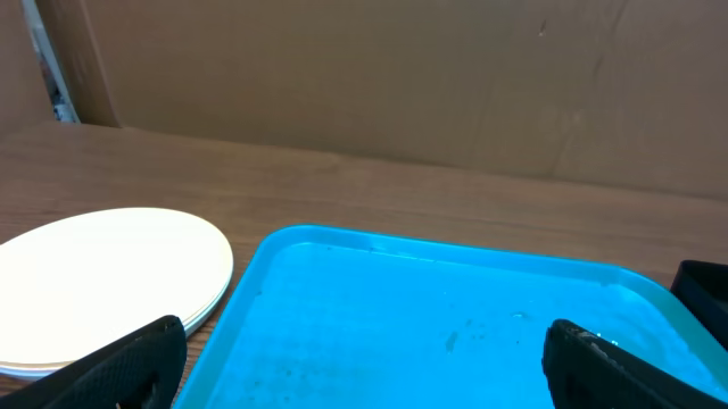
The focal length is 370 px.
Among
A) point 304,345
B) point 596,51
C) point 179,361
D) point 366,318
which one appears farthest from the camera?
point 596,51

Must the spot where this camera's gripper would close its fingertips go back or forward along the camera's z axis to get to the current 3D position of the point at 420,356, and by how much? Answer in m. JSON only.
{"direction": "forward", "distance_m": 0.188}

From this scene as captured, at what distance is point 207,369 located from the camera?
9.66 inches

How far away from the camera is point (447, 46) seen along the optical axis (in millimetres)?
520

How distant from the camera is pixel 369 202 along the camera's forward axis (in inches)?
19.03

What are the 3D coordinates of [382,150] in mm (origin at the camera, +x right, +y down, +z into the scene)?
(28, -91, 616)

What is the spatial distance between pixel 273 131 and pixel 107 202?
27.4cm

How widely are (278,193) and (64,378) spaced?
1.382 feet

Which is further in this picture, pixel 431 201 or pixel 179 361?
pixel 431 201

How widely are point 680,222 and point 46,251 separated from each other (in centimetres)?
76.9

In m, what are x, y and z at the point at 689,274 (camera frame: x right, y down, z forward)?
(0.312, 0.066, 0.351)

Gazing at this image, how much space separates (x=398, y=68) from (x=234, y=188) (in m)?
0.289

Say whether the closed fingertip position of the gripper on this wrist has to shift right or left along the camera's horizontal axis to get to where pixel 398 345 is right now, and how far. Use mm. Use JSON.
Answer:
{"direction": "right", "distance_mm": 27}

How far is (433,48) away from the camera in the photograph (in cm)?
52.3

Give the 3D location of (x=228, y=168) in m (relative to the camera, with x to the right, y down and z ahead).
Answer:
(-0.195, -0.052, 0.520)

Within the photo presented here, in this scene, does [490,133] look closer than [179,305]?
No

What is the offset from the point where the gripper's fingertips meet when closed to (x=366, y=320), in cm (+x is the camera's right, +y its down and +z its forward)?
(0.2, 6.3, 21.2)

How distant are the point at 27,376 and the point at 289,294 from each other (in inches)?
7.02

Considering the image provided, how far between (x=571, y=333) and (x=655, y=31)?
0.604m

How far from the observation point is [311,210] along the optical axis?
45.2cm

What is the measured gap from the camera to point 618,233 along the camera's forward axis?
48.3 cm

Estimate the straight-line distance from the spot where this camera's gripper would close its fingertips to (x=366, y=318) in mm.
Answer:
223

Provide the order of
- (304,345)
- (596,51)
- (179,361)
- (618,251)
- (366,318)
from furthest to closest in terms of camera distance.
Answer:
(596,51) → (618,251) → (366,318) → (304,345) → (179,361)

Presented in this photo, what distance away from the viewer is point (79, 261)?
0.325 meters

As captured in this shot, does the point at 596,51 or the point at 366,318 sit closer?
the point at 366,318

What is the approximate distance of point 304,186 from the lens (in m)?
0.501

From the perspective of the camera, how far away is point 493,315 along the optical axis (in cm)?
32.8
